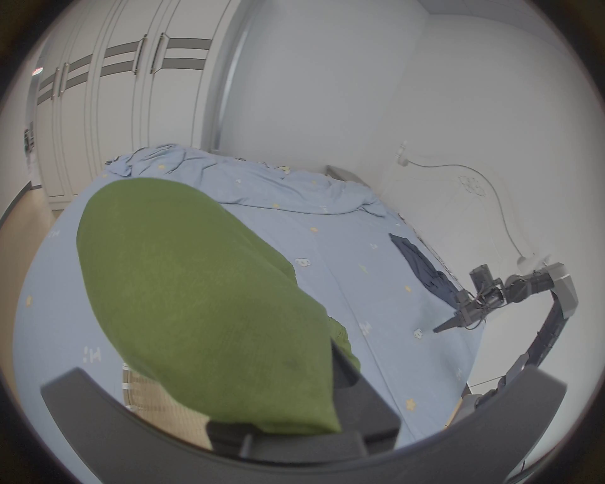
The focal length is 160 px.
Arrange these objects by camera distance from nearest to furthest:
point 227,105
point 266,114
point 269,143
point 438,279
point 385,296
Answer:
point 385,296
point 438,279
point 227,105
point 266,114
point 269,143

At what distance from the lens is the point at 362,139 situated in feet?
5.280

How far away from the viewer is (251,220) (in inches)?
21.42

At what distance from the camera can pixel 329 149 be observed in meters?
1.610

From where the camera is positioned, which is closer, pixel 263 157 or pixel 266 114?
pixel 266 114

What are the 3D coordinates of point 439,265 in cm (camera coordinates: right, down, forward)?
(91.4, 15.2, 88.6)

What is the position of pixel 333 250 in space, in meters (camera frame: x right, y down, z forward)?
(0.113, 0.030, 0.586)

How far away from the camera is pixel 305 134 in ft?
4.646

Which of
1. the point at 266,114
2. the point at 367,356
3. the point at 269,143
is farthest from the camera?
the point at 269,143

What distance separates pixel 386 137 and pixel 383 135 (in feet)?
0.192

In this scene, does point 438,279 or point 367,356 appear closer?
point 367,356

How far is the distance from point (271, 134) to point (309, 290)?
1481mm

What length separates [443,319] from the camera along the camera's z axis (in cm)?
51.1

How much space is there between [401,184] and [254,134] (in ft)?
4.549

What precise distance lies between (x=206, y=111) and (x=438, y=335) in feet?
5.224

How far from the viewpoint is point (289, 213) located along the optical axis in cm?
66.1

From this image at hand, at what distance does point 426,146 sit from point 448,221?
0.650 meters

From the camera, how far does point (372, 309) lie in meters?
0.443

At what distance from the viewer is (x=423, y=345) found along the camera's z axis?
1.287 feet

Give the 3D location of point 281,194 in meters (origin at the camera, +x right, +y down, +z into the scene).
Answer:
(-0.091, -0.210, 0.689)

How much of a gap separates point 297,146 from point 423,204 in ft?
4.153

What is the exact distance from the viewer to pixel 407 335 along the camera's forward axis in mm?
407

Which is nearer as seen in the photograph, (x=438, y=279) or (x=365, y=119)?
(x=438, y=279)
